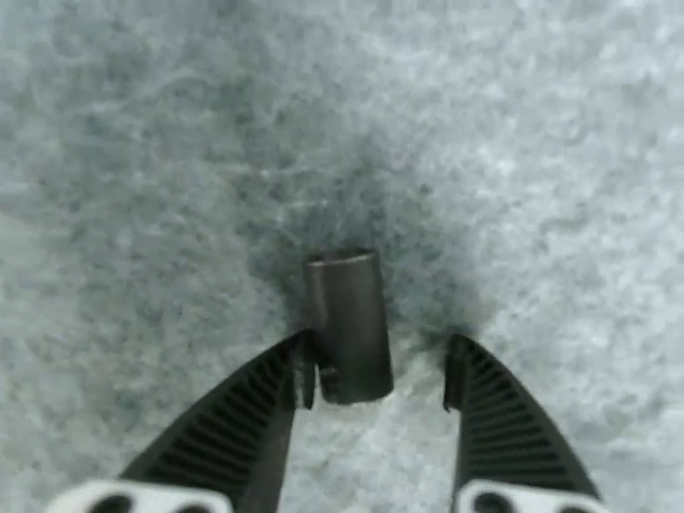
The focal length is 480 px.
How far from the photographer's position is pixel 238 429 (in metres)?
0.091

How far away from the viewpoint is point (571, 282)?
0.109 meters

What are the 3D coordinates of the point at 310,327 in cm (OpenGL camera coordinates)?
(-1.0, -1.6, -11.2)

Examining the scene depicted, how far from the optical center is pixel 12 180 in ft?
0.365

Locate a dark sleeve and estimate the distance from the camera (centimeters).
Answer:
(347, 322), 10.3 centimeters

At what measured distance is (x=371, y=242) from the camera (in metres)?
0.110

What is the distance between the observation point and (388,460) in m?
0.120

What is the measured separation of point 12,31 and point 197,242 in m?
0.061

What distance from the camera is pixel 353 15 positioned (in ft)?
0.332

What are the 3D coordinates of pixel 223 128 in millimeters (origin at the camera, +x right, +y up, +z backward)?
(-29, 28, -107)

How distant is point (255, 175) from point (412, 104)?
3.8 cm

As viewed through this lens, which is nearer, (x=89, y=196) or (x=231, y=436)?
(x=231, y=436)

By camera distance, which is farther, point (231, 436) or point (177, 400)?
point (177, 400)

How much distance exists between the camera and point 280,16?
0.335 ft

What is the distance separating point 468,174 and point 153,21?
7.5 cm

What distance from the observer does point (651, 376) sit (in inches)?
4.39
